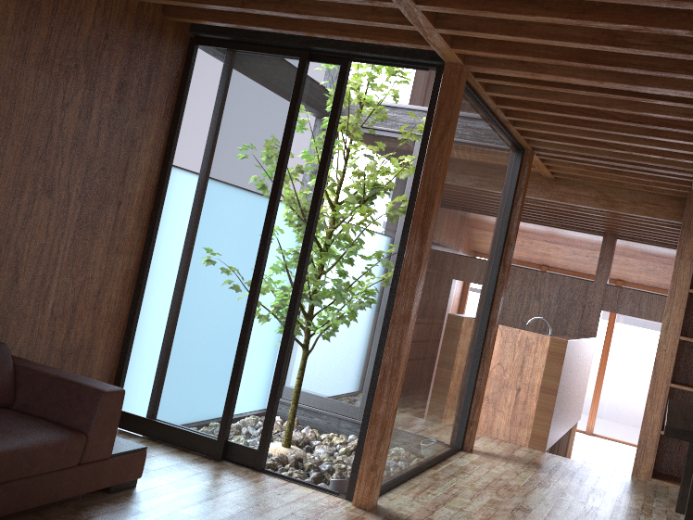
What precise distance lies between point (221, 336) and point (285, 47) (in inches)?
64.5

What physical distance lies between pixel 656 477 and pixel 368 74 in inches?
152

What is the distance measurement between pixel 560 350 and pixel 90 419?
429 cm

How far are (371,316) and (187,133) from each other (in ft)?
7.66

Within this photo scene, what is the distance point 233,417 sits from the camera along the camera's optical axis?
179 inches

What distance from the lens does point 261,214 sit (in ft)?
14.9

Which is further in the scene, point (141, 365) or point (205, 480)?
point (141, 365)

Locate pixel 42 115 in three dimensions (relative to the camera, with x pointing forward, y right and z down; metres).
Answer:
(3.90, -1.41, -0.67)

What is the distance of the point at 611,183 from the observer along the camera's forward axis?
22.4ft

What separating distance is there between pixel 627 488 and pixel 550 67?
342cm

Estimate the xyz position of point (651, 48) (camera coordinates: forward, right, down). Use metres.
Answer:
(3.27, 1.25, -0.86)

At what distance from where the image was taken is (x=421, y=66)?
4274 millimetres

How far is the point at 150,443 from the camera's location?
458 centimetres

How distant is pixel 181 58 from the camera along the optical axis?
4.75 meters

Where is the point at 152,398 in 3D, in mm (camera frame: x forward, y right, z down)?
(4694, -1083, 772)

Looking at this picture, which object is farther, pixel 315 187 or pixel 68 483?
pixel 315 187

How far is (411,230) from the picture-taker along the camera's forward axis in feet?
13.6

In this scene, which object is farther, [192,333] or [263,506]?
[192,333]

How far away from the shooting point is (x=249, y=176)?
4.58 m

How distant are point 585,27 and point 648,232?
5249 mm

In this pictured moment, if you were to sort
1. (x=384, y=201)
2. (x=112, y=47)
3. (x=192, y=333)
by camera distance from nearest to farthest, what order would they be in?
(x=112, y=47) < (x=192, y=333) < (x=384, y=201)

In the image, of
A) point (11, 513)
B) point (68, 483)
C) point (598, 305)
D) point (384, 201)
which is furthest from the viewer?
point (598, 305)

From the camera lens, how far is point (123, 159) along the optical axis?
447cm
